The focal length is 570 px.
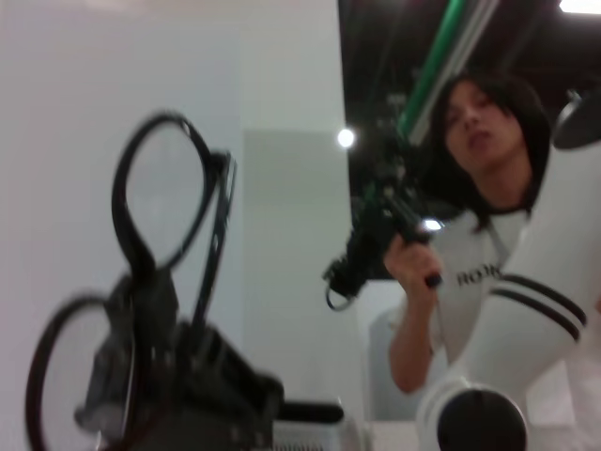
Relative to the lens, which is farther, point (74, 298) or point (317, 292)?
point (317, 292)

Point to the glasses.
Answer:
(165, 202)

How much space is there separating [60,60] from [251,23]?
4.674 feet

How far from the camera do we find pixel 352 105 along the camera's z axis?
17.697ft

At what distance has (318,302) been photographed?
73.20 inches

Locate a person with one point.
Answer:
(478, 216)

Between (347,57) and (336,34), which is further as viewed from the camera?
(347,57)

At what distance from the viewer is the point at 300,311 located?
1836 mm

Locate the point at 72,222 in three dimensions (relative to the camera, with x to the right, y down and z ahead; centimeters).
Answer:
(-32.2, -0.8, 83.7)

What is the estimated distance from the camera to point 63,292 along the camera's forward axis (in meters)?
0.800

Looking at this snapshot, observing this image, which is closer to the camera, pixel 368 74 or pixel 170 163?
pixel 170 163

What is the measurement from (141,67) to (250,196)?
1.043 m

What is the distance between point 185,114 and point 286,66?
1.335 m

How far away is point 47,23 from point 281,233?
3.636 feet

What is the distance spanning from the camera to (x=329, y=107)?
213.8 cm

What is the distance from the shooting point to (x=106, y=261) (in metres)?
0.824

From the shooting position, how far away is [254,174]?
78.85 inches

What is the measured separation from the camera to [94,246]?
82.9 cm

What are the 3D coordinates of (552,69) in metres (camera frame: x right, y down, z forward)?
(2.168, -1.328, 4.849)
